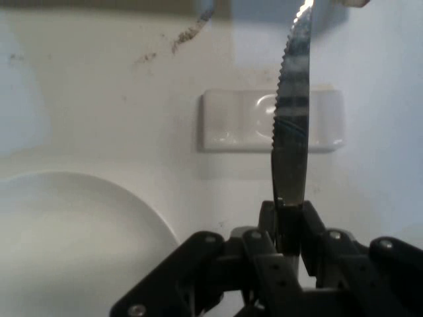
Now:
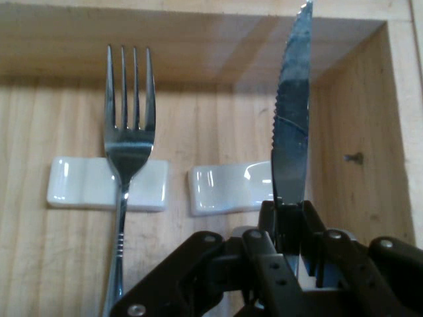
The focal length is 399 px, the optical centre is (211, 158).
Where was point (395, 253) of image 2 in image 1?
on the gripper
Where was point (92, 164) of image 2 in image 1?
out of view
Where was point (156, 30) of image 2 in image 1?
out of view
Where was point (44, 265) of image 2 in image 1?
out of view
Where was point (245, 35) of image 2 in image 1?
out of view
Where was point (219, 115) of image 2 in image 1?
out of view
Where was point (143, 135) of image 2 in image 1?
out of view
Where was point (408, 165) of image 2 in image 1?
out of view
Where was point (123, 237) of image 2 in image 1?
out of view
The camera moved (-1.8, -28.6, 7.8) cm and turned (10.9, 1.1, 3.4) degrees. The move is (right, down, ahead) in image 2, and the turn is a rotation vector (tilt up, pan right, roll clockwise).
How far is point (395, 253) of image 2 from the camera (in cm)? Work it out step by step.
Match in image 1: it moves with the camera, so can't triangulate
Depth ≈ 13.1 cm
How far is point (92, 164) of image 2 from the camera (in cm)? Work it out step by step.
Match in image 1: out of view, so can't triangulate
Depth ≈ 25.8 cm
